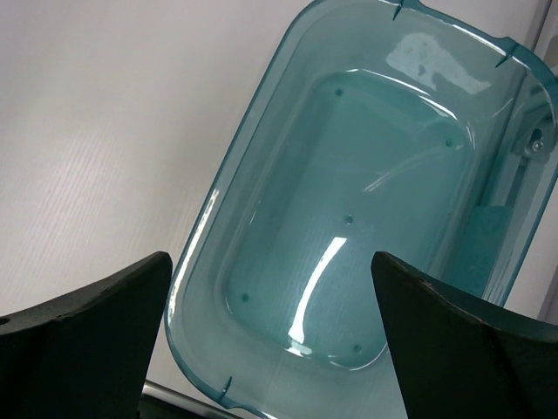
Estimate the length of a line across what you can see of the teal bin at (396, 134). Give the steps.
Actual span ≈ 25.5 cm
Edge pixels: (224, 160), (511, 286)
Apparent span = sqrt((511 - 224)^2 + (286 - 160)^2) = 313 px
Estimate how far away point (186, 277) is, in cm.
27.4
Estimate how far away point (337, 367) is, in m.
0.35
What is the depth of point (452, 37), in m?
0.29
